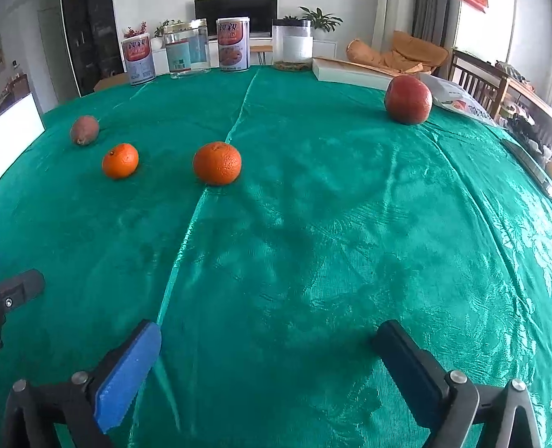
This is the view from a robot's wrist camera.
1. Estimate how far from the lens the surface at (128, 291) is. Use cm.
11.6 cm
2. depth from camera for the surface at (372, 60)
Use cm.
156.6 cm
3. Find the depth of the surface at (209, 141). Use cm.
22.4 cm
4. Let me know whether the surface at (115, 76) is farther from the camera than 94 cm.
yes
